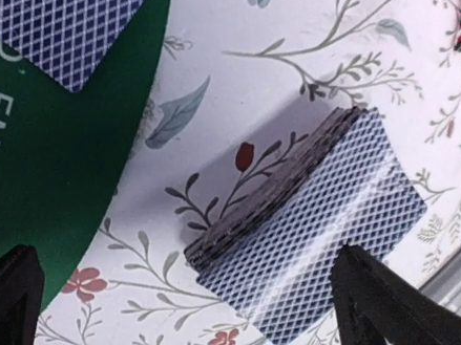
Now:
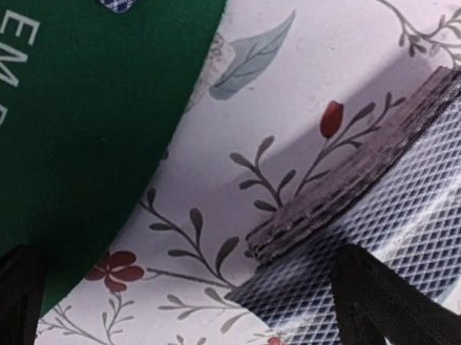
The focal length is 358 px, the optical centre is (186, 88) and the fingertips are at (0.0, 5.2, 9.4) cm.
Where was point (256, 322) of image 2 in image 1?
[204, 318]
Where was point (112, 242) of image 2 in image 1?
[80, 261]
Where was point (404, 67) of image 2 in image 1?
[306, 110]
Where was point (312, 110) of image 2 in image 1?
[228, 151]
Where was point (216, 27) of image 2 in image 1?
[148, 96]
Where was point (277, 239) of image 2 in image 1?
[207, 252]
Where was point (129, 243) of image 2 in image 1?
[93, 261]
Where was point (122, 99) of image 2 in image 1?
[80, 154]
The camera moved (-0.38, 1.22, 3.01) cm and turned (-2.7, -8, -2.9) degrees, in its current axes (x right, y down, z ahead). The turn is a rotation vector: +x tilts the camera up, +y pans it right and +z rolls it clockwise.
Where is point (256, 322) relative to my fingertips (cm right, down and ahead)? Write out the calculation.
Same point in image 1: (204, 318)
Lens distortion: too large to triangulate
Depth by eye ~ 11.1 cm
Right of the camera ~ 2.6 cm
Down from the camera ~ 8.6 cm
Offset = (right, down, depth) - fingertips = (2.6, 8.6, 11.1) - (0.0, 5.2, 9.4) = (2.6, 3.4, 1.7) cm
Is that point where the fingertips would close? no
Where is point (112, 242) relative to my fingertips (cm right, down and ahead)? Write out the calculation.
Same point in image 1: (80, 261)
Lens distortion: too large to triangulate
Depth by eye ~ 10.0 cm
Right of the camera ~ -2.2 cm
Down from the camera ~ 4.6 cm
Offset = (right, down, depth) - fingertips = (-2.2, 4.6, 10.0) - (0.0, 5.2, 9.4) = (-2.2, -0.6, 0.6) cm
Is that point where the fingertips would close? maybe
